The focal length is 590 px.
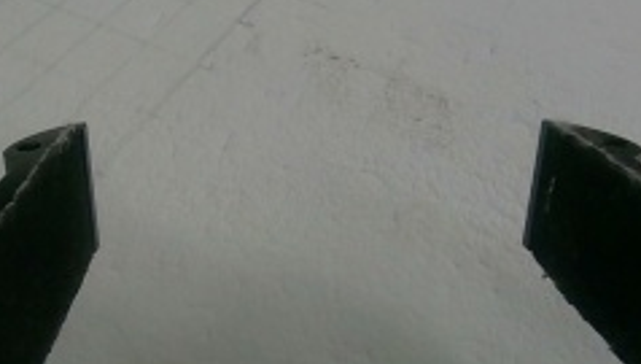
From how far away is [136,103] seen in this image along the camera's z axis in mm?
165

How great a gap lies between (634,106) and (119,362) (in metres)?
0.155

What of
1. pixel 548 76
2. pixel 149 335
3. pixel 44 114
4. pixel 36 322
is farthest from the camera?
pixel 548 76

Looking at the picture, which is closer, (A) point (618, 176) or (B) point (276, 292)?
(A) point (618, 176)

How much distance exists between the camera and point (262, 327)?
12.9 centimetres

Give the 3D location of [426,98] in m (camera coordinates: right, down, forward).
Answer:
(0.030, -0.025, 0.174)

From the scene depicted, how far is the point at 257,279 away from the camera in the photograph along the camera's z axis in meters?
0.136

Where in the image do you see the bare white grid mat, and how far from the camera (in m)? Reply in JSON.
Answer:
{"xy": [219, 14], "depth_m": 0.190}

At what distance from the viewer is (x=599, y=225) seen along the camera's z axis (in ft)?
0.287

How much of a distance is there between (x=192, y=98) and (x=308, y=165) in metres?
0.041

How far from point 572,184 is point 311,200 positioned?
0.230 ft

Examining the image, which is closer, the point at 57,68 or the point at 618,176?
the point at 618,176

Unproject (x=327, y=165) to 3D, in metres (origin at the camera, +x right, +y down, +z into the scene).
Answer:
(0.001, -0.004, 0.157)

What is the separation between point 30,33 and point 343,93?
0.104 meters

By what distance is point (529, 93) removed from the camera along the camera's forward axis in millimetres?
178

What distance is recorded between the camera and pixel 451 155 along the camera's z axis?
0.162 metres

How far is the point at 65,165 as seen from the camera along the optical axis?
0.083 m

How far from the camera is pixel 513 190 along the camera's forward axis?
0.156m
